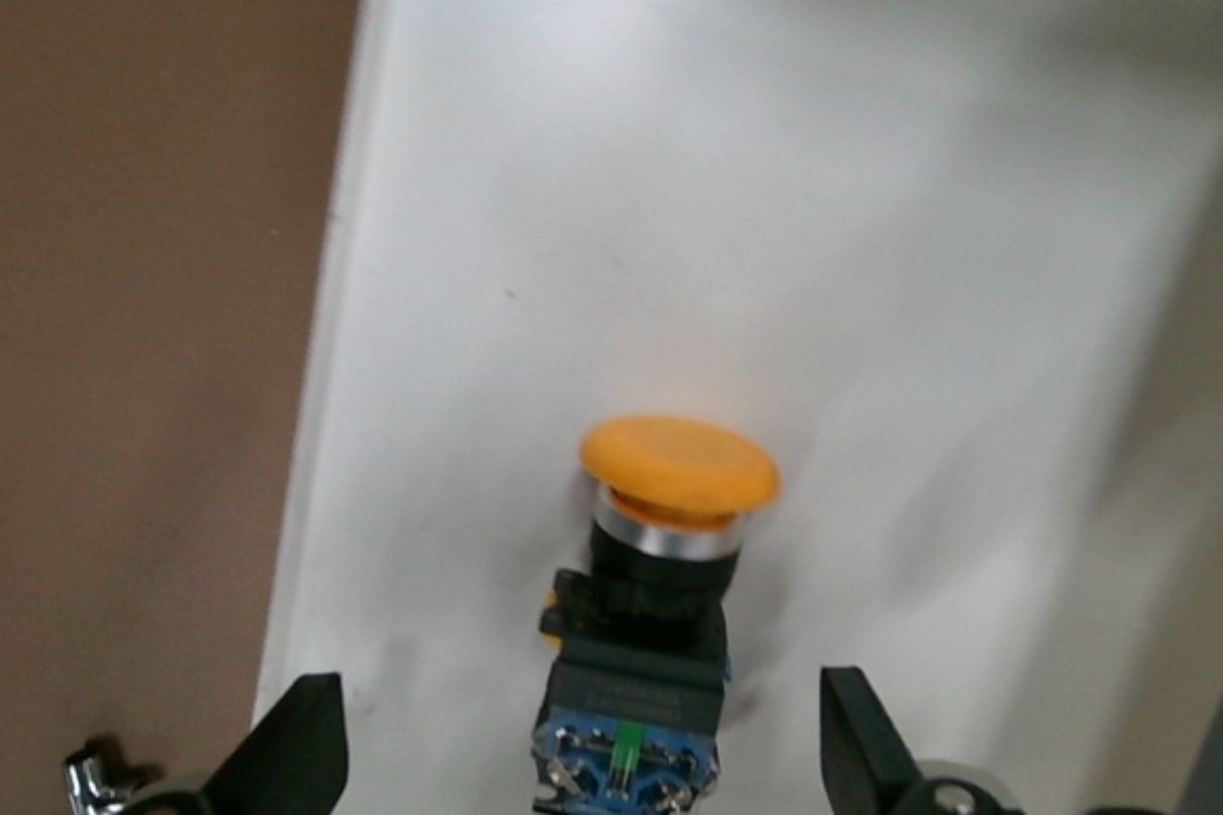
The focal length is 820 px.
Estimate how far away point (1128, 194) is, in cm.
17.2
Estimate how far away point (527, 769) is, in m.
0.210
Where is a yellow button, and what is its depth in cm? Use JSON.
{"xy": [678, 470], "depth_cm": 15.7}
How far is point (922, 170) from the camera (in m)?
0.173
